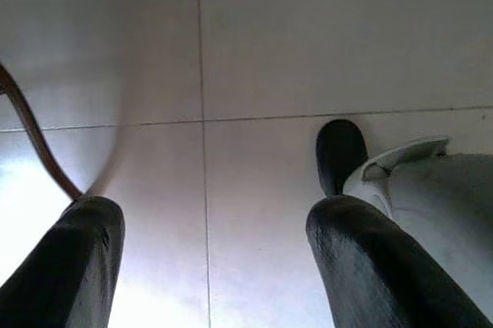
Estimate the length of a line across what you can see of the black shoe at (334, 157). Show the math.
True size ≈ 7.0 cm
Endpoints: (317, 160), (366, 152)
Apparent size = √((366 - 317)² + (160 - 152)²) = 50 px
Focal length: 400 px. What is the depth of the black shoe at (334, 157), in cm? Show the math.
Depth = focal length · true size / apparent size = 400 · 7.0 / 50 = 56.0 cm
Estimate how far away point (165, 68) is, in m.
0.668
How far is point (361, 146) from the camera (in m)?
0.582
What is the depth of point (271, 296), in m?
0.687
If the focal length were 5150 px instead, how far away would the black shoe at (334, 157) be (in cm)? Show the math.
Depth = focal length · true size / apparent size = 5150 · 7.0 / 50 = 721.0 cm
